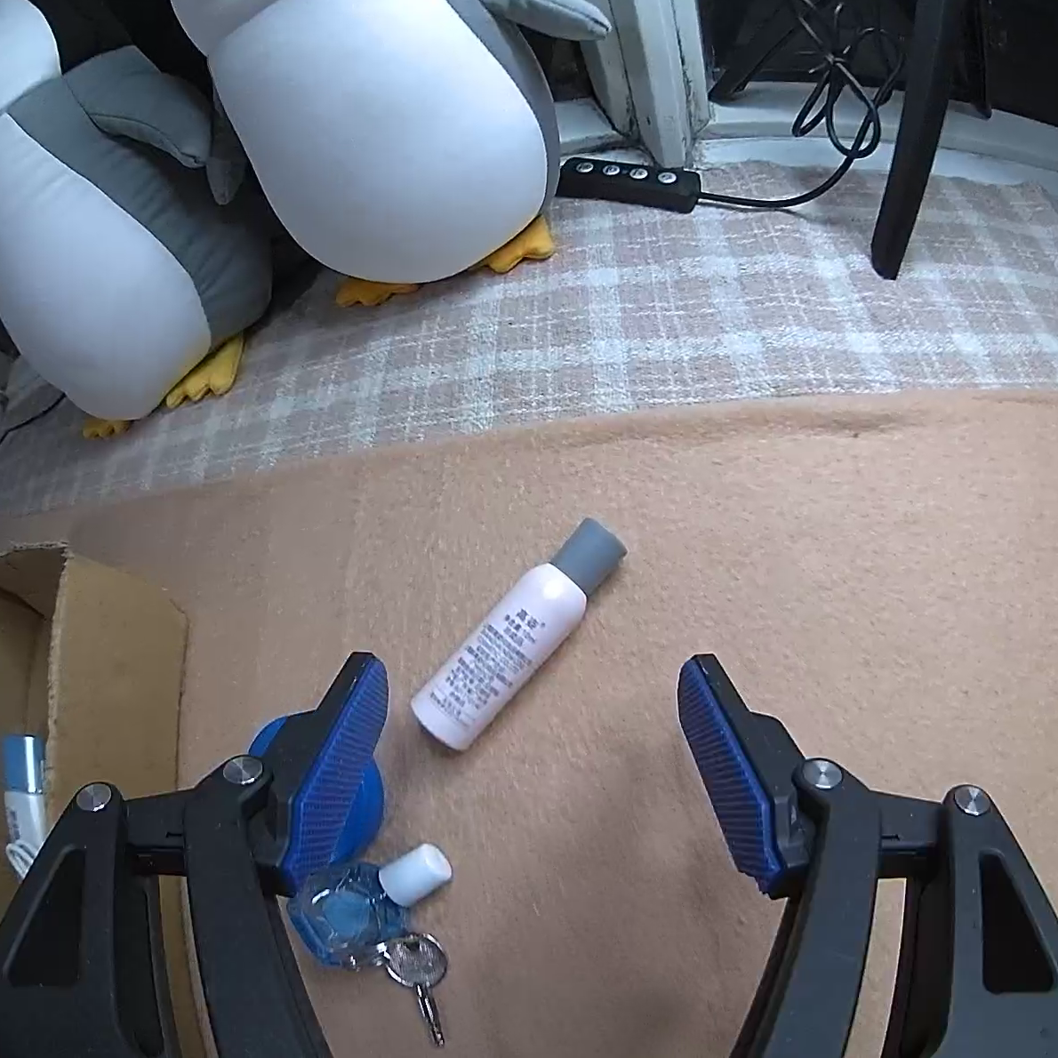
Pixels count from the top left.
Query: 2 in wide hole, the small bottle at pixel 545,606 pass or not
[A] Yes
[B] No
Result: A
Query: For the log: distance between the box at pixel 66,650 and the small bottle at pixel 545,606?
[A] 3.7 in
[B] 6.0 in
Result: B
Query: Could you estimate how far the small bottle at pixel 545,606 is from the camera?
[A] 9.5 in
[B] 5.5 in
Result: B
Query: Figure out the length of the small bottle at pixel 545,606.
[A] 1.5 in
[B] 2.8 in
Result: B
